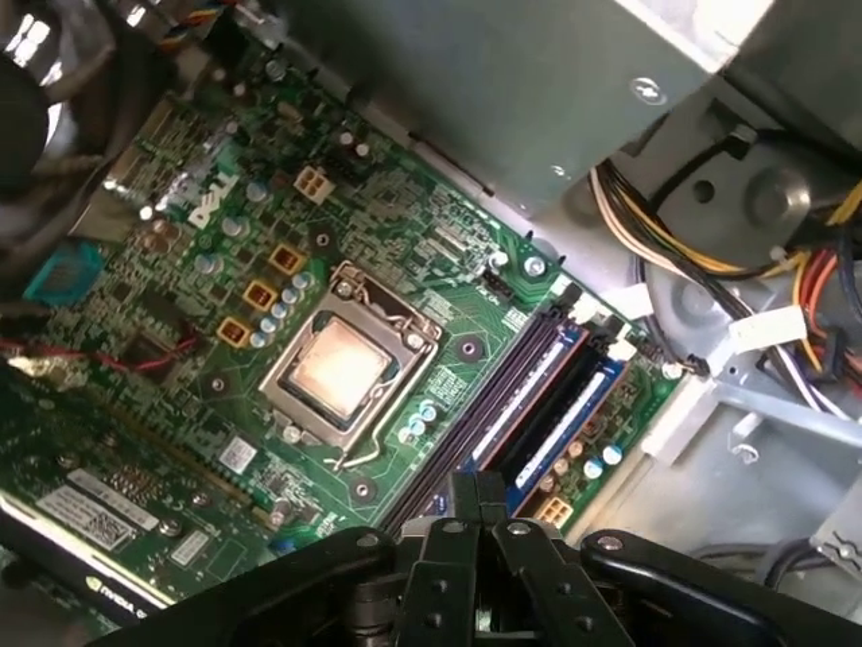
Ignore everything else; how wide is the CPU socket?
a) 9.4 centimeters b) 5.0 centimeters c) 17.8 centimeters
b
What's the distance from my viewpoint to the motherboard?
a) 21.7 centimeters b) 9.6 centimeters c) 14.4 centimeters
a
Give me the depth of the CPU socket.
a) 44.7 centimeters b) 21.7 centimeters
b
